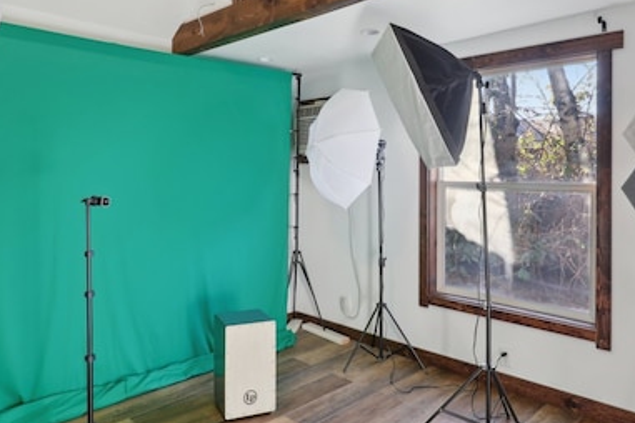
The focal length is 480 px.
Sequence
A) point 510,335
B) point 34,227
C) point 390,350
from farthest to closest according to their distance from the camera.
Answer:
point 390,350
point 510,335
point 34,227

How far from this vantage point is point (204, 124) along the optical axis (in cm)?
349

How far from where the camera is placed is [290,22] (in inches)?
107

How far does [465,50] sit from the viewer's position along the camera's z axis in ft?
11.1

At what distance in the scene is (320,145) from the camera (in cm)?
330

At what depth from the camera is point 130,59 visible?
3031 mm

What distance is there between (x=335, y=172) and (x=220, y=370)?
1.47 m

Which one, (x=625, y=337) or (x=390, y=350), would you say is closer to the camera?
(x=625, y=337)

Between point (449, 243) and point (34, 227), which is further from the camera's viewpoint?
point (449, 243)

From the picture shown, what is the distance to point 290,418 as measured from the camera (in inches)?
115

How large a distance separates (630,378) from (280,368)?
2.15 m

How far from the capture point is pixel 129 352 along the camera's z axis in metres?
3.19

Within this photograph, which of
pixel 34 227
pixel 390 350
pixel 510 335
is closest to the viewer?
pixel 34 227

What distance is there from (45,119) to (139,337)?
1.56m

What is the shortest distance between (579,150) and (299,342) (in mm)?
2535

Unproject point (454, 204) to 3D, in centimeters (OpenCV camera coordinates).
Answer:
(99, -7, 360)

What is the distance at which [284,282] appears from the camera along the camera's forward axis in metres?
4.19

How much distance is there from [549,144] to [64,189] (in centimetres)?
308

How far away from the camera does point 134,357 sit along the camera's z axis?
3.22 m

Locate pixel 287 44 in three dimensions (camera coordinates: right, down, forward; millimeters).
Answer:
(-221, -1183, 3256)

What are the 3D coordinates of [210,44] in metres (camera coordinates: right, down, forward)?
(-0.75, -1.17, 3.17)

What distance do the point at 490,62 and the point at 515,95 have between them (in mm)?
282

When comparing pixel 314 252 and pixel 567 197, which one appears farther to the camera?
pixel 314 252
